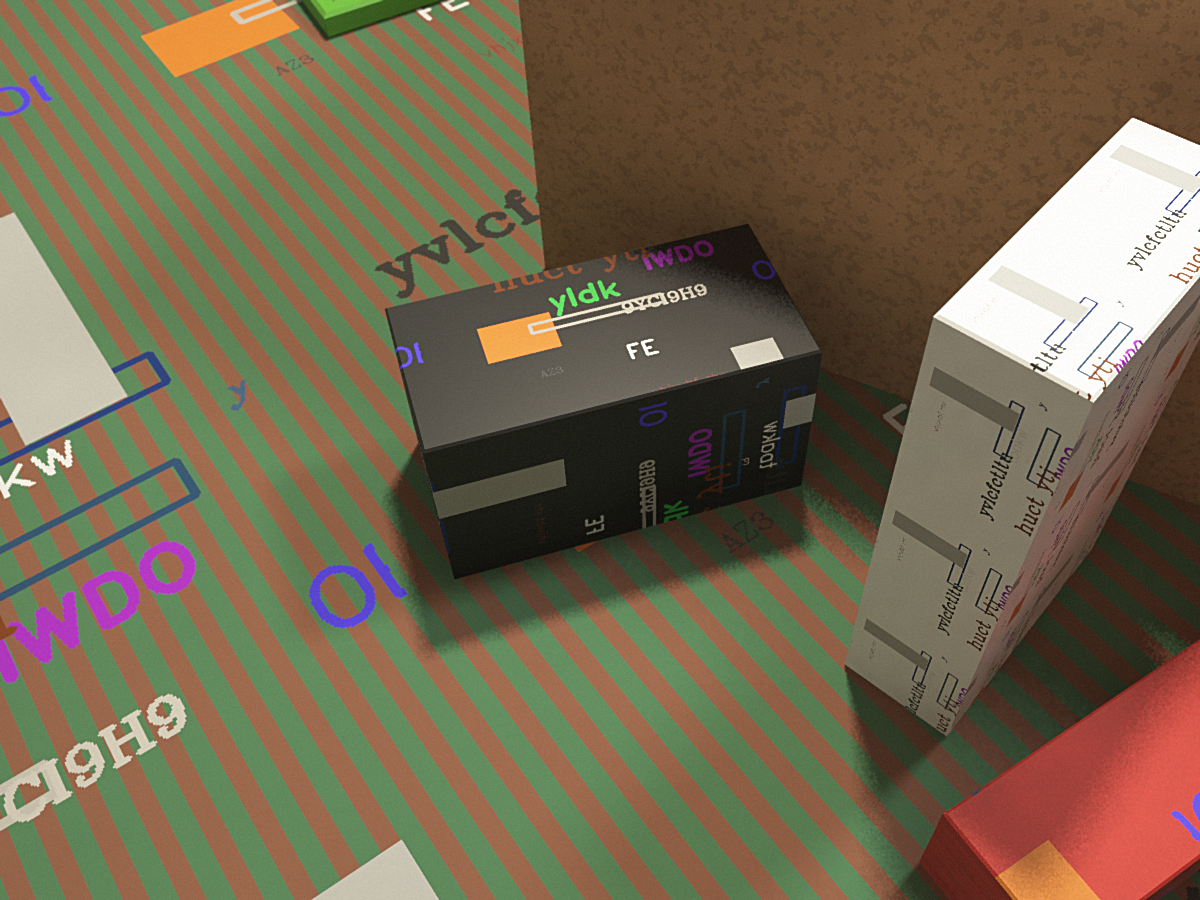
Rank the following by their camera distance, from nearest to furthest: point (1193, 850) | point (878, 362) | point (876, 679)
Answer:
point (1193, 850) → point (876, 679) → point (878, 362)

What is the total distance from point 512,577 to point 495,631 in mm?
21

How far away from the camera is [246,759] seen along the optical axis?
14.58 inches

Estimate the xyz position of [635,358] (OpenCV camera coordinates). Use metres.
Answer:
(0.011, -0.028, 0.372)

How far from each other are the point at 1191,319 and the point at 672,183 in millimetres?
194

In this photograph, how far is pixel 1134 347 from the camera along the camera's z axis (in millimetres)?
250

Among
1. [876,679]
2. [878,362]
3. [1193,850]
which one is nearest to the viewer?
[1193,850]

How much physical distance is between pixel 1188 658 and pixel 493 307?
0.23m

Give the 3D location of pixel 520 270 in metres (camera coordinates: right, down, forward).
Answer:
(-0.033, -0.075, 0.502)

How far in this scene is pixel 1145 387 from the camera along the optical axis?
0.958 ft

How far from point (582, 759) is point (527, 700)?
2.7cm

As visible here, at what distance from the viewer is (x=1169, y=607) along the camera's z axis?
15.40 inches

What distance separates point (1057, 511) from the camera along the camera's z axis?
0.29m

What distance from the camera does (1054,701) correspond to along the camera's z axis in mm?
372

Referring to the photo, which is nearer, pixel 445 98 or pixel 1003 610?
pixel 1003 610

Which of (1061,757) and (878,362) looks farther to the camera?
(878,362)

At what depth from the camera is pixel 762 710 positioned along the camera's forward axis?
14.73 inches

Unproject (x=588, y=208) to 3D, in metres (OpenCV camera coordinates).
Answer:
(-0.004, -0.093, 0.463)

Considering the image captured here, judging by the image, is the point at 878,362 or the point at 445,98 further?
the point at 445,98

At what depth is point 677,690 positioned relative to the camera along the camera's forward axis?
379mm

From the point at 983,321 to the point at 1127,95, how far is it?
0.11 m

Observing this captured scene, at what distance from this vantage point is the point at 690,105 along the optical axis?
15.81 inches

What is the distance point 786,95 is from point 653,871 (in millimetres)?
240
